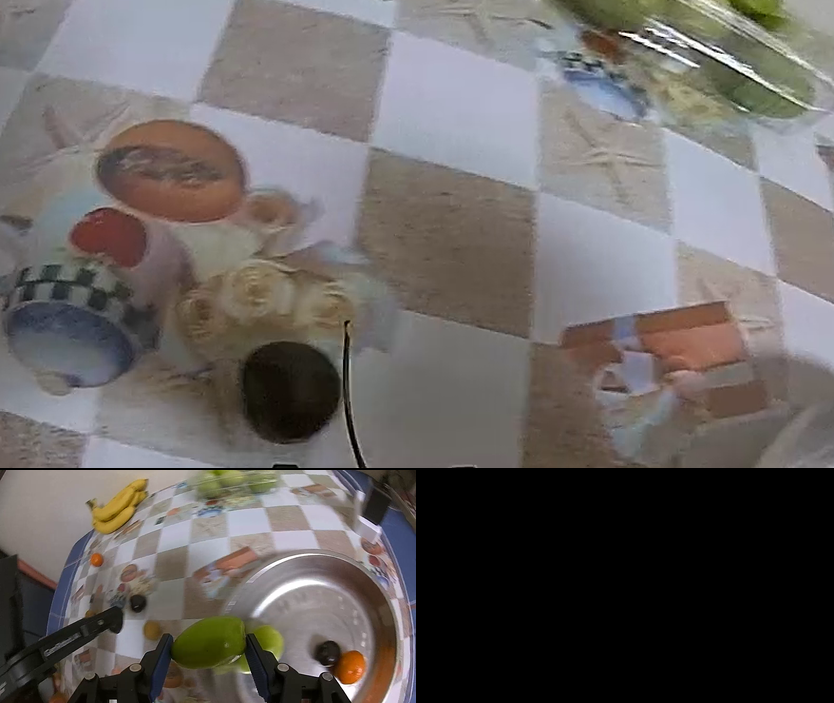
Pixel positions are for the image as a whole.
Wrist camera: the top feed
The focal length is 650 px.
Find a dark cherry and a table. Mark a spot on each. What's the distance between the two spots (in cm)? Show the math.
Dark cherry: at (290, 391), depth ~ 17.1 cm
Table: at (462, 226), depth ~ 22.7 cm
Offset in the image plane ~ 7.5 cm
Depth offset = 22.7 - 17.1 = 5.6 cm
Straight-line distance = sqrt(offset in the image plane**2 + depth offset**2) = sqrt(7.5**2 + 5.6**2) = 9.4 cm
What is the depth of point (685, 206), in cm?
25.9
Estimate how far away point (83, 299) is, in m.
0.19
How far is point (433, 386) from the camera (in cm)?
20.4
